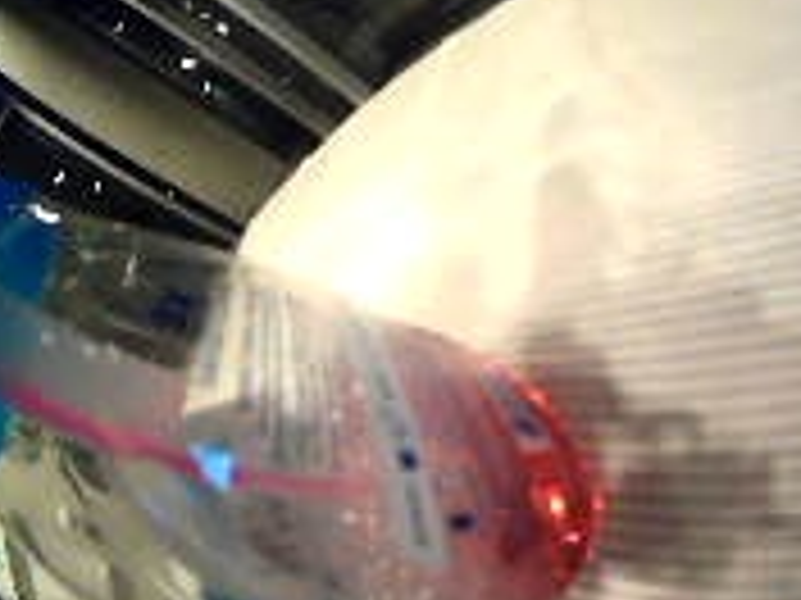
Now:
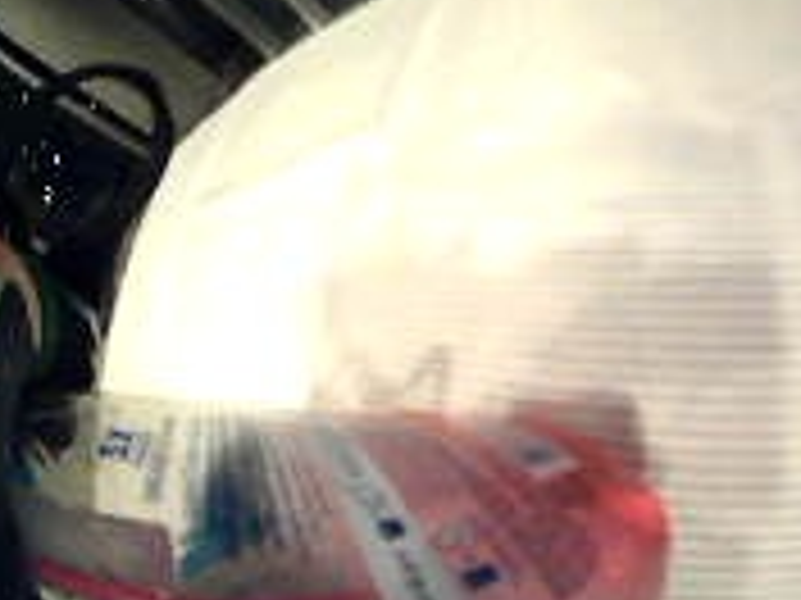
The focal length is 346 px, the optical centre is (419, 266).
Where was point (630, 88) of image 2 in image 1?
[574, 95]
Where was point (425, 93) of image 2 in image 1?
[431, 142]
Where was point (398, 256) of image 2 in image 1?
[409, 266]
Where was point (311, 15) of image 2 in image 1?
[360, 97]
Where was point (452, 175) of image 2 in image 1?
[448, 197]
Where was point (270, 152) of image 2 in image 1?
[323, 211]
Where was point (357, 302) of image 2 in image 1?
[380, 306]
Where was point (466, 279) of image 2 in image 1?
[455, 270]
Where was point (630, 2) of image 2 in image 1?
[577, 27]
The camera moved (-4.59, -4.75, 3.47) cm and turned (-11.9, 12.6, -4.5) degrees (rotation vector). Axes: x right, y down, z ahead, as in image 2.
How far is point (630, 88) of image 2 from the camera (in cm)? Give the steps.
Same point in image 1: (574, 95)
Lens distortion: too large to triangulate
Depth: about 15.3 cm
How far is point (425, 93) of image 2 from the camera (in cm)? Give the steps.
Same point in image 1: (431, 142)
Lens distortion: too large to triangulate
Depth: about 24.0 cm
